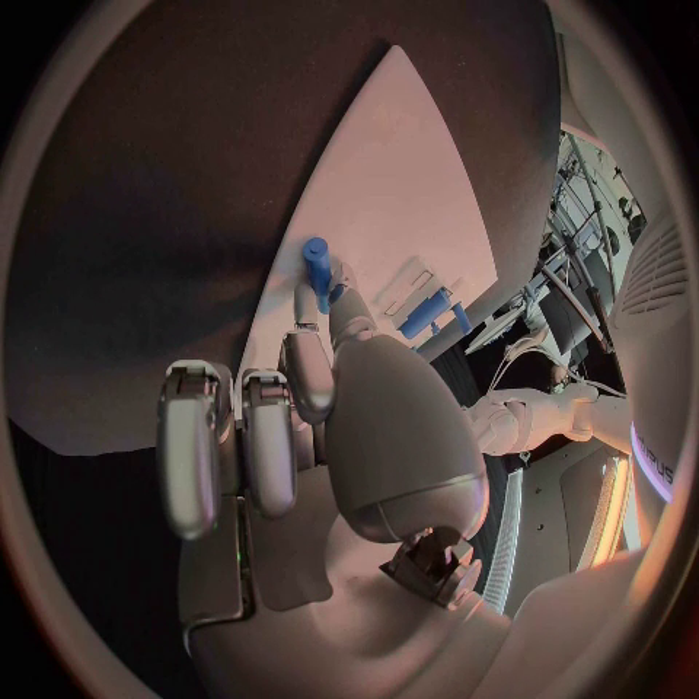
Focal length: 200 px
Between point (227,169) and the peg at (313,261), the lens is nearest to point (227,169).
The distance between the lens and point (427,291) is 18.3 centimeters.
In this image, the depth of the board at (393,191) is roughly 9.9 centimeters.
The board at (393,191) and point (492,178) are 10.6 centimeters apart.
Measured in 3D, the distance from the peg at (313,261) to point (363,139) is 5.6 centimeters.
The scene depth at point (479,417) is 32.3 centimeters.
